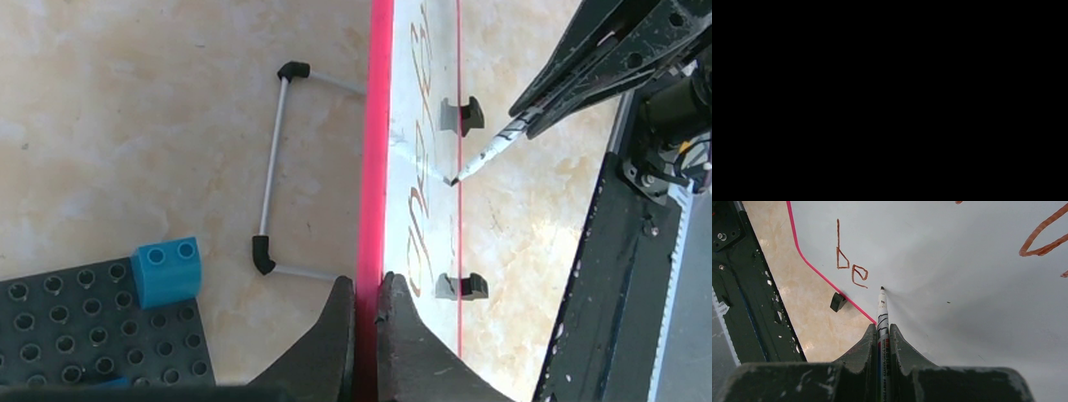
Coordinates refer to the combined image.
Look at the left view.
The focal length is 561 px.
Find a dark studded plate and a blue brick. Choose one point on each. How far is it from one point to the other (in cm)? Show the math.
Dark studded plate: pixel (60, 334), depth ≈ 29.2 cm
Blue brick: pixel (168, 272), depth ≈ 30.0 cm
Difference across the image ≈ 6.4 cm
Depth difference = 30.0 − 29.2 = 0.8 cm
Distance = √(difference across the image² + depth difference²) = √(6.4² + 0.8²) = 6.4 cm
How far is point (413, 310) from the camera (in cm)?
12.2
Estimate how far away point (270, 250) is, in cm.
37.2
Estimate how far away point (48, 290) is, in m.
0.293
